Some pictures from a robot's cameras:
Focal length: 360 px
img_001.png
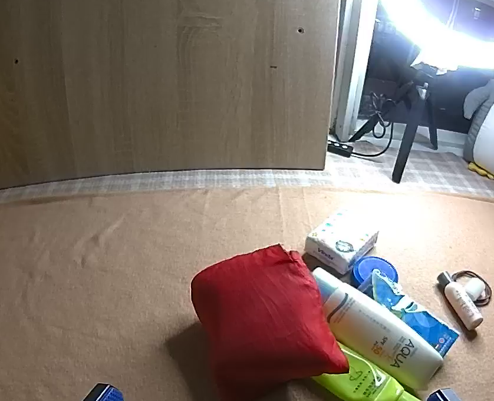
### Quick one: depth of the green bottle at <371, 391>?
In this image, the depth of the green bottle at <371, 391> is roughly 10.4 inches.

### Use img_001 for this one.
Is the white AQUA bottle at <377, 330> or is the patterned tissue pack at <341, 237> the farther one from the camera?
As for the white AQUA bottle at <377, 330> and the patterned tissue pack at <341, 237>, the farther away is the patterned tissue pack.

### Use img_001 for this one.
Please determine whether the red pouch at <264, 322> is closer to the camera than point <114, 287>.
yes

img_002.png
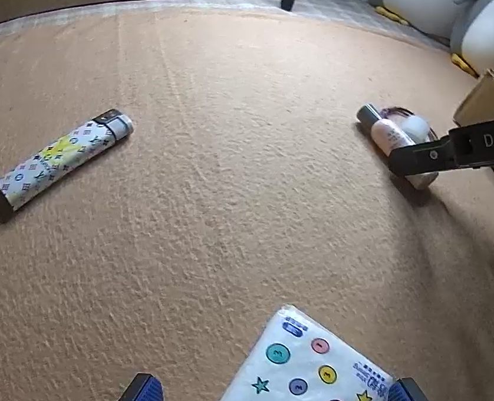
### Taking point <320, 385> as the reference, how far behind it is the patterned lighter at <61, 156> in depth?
With point <320, 385> set to zero depth, the patterned lighter at <61, 156> sits at 2.8 inches.

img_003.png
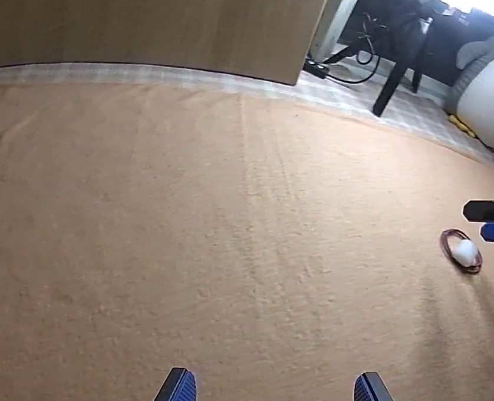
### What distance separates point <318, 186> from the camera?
Relative to the camera, point <318, 186> sits at a depth of 13.6 inches.

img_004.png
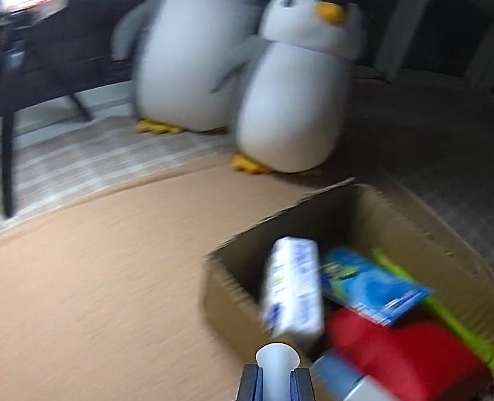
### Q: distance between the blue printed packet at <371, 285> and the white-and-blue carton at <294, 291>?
Straight-line distance, the blue printed packet at <371, 285> to the white-and-blue carton at <294, 291>: 3.5 inches.

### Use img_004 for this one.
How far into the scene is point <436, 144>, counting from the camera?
Point <436, 144> appears at a camera distance of 25.8 inches.

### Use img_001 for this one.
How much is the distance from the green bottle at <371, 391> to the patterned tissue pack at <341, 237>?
The distance separating the green bottle at <371, 391> and the patterned tissue pack at <341, 237> is roughly 7.4 inches.

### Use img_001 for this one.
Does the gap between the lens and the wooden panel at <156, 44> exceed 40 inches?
no

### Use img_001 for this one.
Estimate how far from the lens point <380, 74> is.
The z-distance from the camera to point <380, 74> is 24.0 inches.

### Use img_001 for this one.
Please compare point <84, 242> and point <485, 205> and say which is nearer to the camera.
Looking at point <84, 242> and point <485, 205>, what sits nearer the lens is point <84, 242>.

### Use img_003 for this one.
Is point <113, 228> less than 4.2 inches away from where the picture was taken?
no

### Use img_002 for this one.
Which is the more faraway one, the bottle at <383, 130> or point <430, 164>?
In terms of distance to the camera, between the bottle at <383, 130> and point <430, 164> the larger belongs to the bottle at <383, 130>.

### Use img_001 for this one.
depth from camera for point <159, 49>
The distance from the camera to point <159, 49> is 19.6 inches.

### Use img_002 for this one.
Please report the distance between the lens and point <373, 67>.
From where the picture was taken, point <373, 67> is about 14.4 inches away.

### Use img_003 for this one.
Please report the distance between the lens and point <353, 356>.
From the look of it, point <353, 356> is 9.0 inches from the camera.

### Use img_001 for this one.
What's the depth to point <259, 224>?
The camera sees point <259, 224> at a depth of 18.6 inches.

